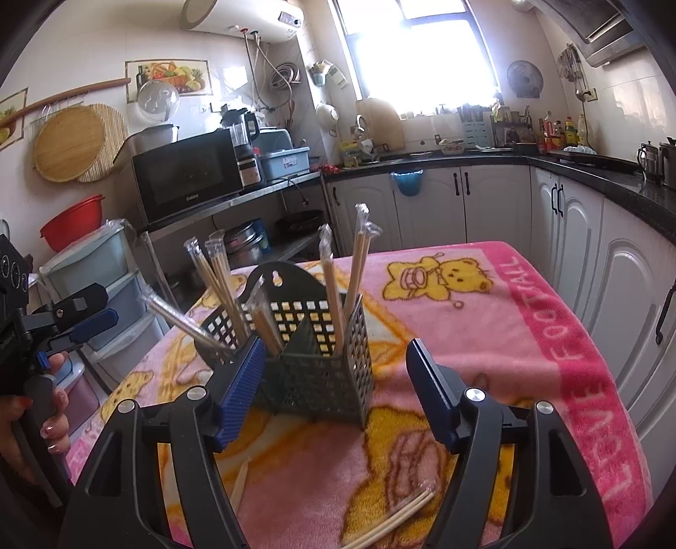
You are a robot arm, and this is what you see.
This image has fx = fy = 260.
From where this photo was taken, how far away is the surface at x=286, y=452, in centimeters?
22.4 cm
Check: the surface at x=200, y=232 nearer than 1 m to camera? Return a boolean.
False
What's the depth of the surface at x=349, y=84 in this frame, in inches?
66.0 in
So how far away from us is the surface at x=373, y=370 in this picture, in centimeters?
30.4 cm
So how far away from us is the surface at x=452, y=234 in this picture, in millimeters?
1400 mm
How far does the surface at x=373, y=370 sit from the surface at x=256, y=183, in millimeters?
1081 mm
